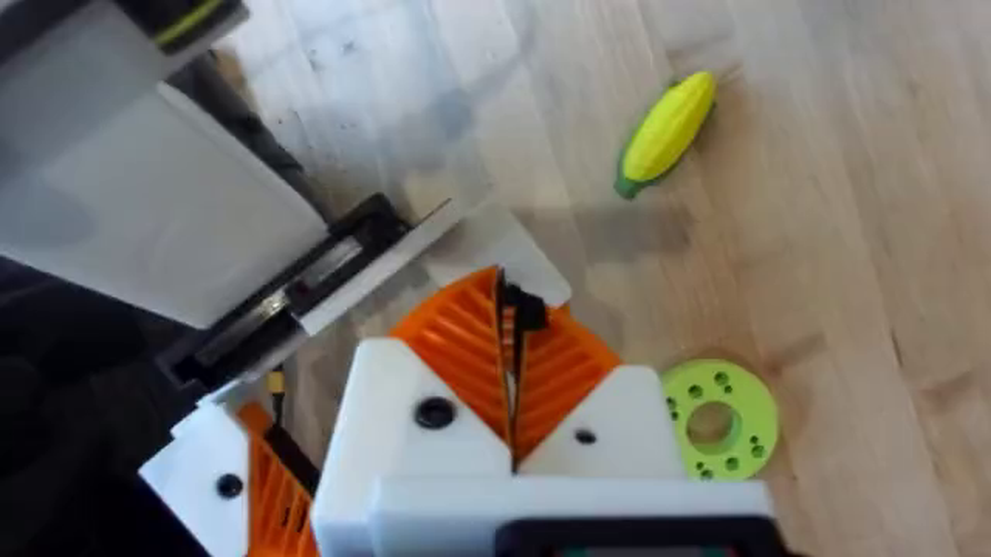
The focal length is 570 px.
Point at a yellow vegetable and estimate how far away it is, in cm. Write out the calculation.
Position in the image: (668, 130)
Edge pixels: (620, 194), (711, 72)
Apparent size = sqrt((711 - 620)**2 + (194 - 72)**2) = 152 px
Actual size ~ 9.4 cm
Depth = focal length * actual size / apparent size = 570 * 9.4 / 152 = 35.2 cm
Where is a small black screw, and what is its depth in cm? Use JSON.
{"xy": [521, 314], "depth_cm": 18.1}
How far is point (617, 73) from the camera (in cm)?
37.9
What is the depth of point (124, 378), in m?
0.396
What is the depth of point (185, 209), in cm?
15.9
